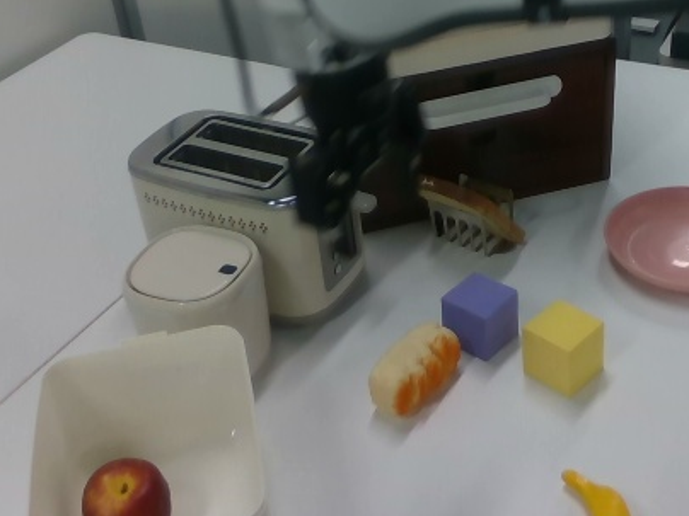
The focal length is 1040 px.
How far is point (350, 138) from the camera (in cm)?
79.2
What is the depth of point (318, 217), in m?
0.779
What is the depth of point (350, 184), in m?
0.794
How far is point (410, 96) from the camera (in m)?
0.842
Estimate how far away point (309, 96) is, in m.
0.765
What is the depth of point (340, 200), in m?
0.797
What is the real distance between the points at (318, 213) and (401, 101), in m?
0.128
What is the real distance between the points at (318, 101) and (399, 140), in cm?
9.9
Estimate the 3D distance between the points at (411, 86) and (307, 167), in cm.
12.6
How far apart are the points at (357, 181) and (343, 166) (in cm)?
1.7
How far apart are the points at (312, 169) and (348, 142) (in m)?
0.043
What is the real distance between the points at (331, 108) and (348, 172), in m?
0.060
